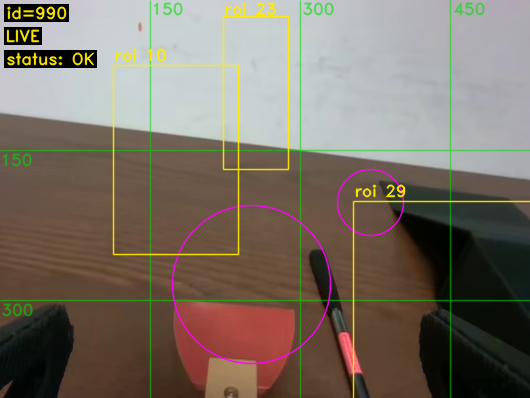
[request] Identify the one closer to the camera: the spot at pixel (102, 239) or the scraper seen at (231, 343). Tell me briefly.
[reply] That would be the scraper seen at (231, 343).
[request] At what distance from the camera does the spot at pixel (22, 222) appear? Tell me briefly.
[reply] Approximately 369 mm.
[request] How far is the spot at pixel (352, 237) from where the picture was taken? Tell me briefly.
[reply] Somewhere near 425 mm.
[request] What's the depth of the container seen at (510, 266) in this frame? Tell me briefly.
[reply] Roughly 320 mm.
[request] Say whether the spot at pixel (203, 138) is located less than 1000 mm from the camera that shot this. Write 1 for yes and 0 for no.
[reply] 1
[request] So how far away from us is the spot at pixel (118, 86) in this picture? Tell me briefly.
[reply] I'd estimate 578 mm.
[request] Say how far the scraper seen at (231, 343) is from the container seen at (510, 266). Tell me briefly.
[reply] approx 250 mm
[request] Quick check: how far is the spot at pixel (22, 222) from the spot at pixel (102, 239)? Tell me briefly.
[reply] About 91 mm.
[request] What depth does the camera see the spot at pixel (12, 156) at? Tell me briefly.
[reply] Depth: 489 mm.
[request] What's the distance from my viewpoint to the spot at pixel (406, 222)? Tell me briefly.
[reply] The depth is 468 mm.
